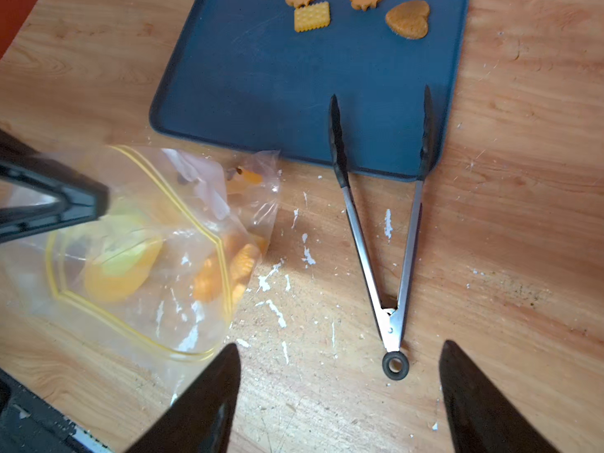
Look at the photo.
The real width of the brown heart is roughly 2.0 inches.
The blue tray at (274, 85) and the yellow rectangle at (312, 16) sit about 3.9 inches from each other.
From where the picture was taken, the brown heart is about 13.0 inches away.
